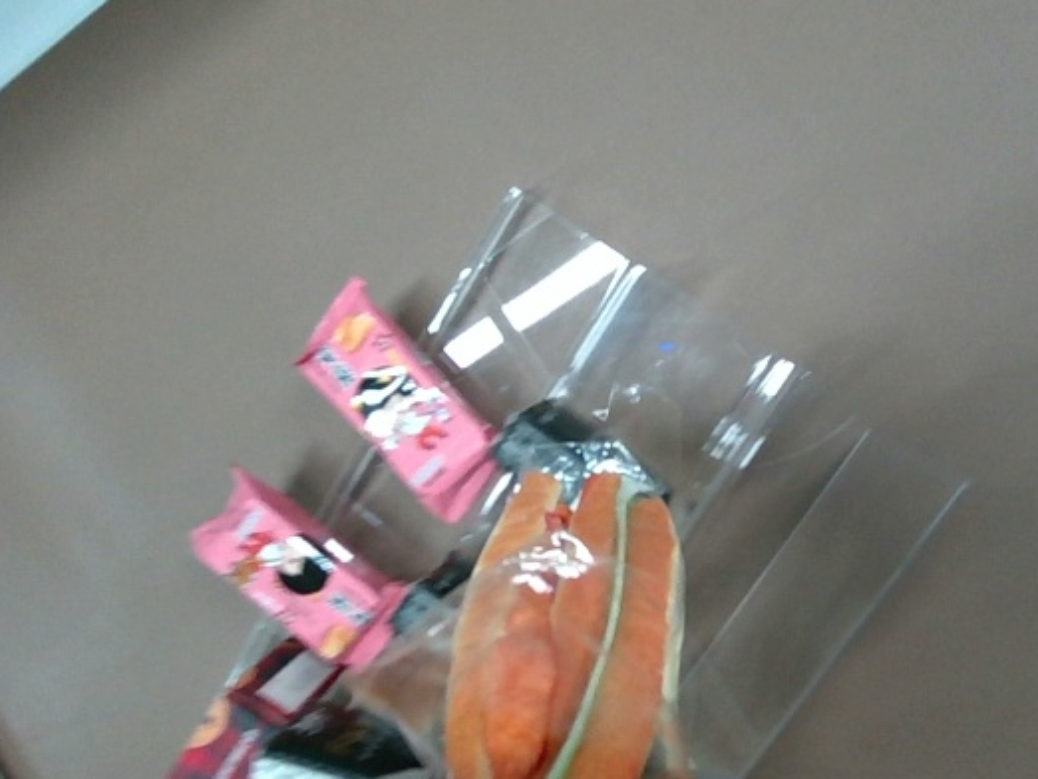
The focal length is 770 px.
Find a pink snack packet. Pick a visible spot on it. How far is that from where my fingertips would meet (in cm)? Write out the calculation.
Where the fingertips would meet: at (567, 731), depth: about 15.5 cm
Pink snack packet: at (360, 358), depth: about 38.3 cm
Ahead = object depth - fingertip depth = 38.3 - 15.5 = 22.8 cm
Right of the fingertips: about -11.8 cm
Down from the fingertips: about -10.8 cm
Total distance = sqrt(ahead^2 + right^2 + down^2) = sqrt(22.8^2 + (-11.8)^2 + (-10.8)^2) = 27.9 cm
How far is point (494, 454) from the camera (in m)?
0.304
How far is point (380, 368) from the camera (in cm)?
38.3
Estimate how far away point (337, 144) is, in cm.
43.5
